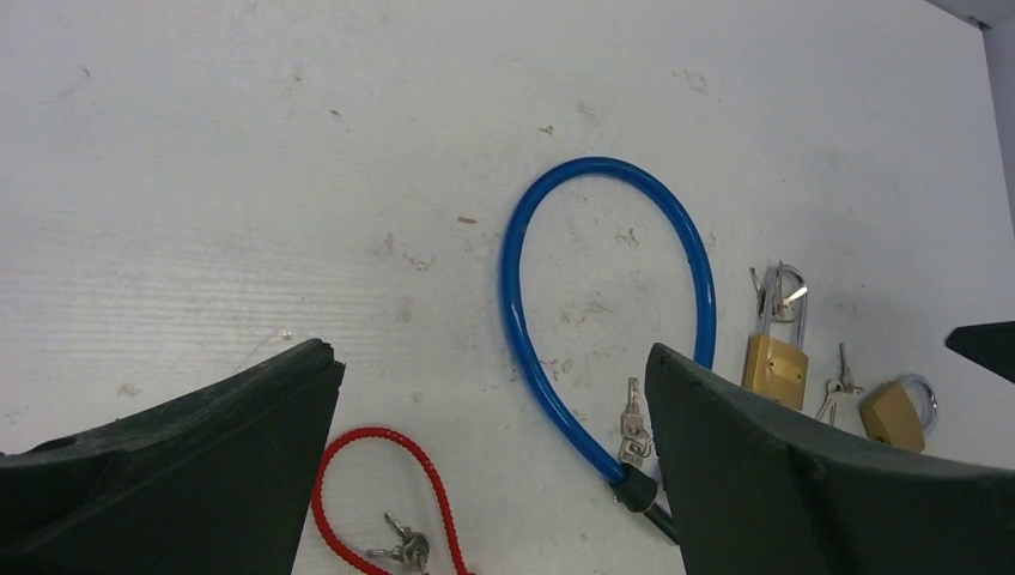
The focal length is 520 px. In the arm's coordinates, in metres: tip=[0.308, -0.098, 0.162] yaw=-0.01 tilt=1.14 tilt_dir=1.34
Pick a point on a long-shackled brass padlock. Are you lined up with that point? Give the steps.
Long-shackled brass padlock: pixel (777, 359)
Spot straight below the gripper: (377, 374)
Error right in the image ~ 0.302 m
Error up in the image ~ 0.021 m
Image right, in the arm's axes = (cos(yaw), sin(yaw)) = (cos(-0.01), sin(-0.01)) = (1.000, -0.010)
Image up, in the arm's axes = (-sin(yaw), cos(yaw)) = (0.010, 1.000)
Move = error right * image right + error up * image up = 0.302 * (1.000, -0.010) + 0.021 * (0.010, 1.000) = (0.302, 0.018) m
Target = tip + move = (0.308, -0.098) + (0.302, 0.018) = (0.610, -0.080) m
Distance to move = sqrt(0.302**2 + 0.018**2) = 0.303 m
Lined up (within 0.02 m)? 0.303 >= 0.02, so no
